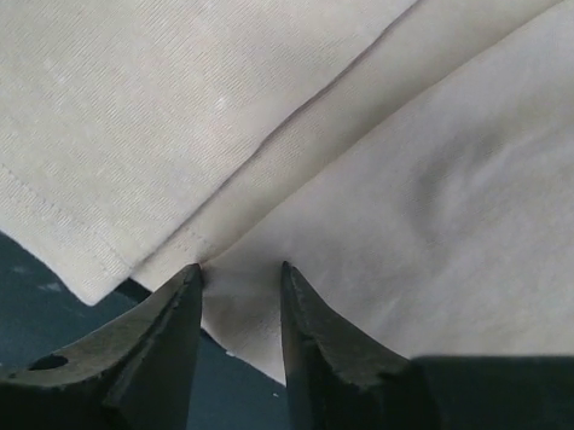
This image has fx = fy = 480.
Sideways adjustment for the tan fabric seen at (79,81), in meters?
0.042 m left
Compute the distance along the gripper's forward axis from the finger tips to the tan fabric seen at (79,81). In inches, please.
1.1 in
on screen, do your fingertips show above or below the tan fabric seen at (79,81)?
below
